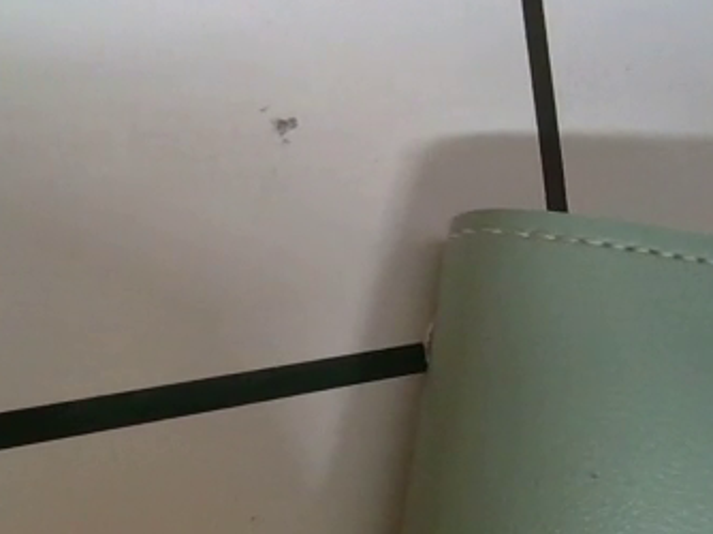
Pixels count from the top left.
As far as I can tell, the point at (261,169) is 11 centimeters from the camera.
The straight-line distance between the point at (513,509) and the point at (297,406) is 3 centimeters.
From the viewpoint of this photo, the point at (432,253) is 12 centimeters away.
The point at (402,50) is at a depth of 12 centimeters.
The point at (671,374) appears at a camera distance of 10 centimeters.
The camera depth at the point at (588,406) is 10 centimeters.
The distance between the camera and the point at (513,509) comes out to 10 centimeters.
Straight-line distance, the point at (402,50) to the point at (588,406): 5 centimeters.
